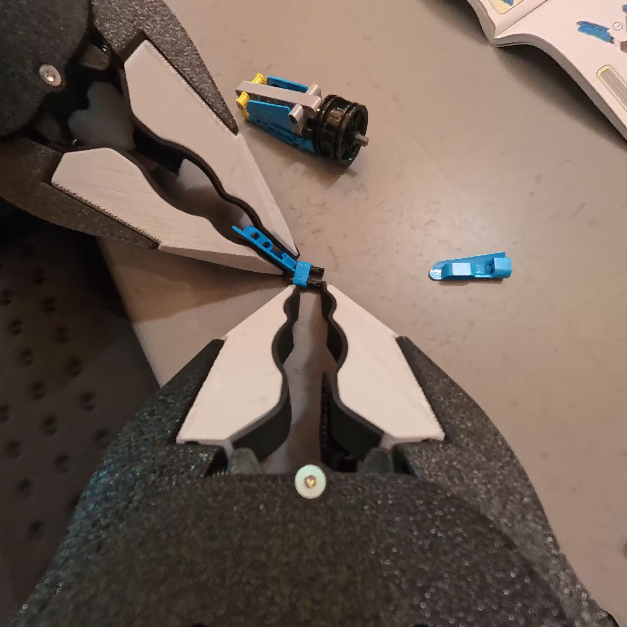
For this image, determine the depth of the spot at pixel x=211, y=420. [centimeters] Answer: 6.7 centimeters
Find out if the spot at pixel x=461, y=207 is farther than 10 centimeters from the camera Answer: yes
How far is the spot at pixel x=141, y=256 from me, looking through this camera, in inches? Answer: 6.9 inches
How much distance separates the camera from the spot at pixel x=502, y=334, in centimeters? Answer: 13.8 centimeters
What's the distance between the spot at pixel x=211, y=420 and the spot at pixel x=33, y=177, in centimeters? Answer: 11.4 centimeters
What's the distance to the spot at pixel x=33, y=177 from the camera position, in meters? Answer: 0.097 meters
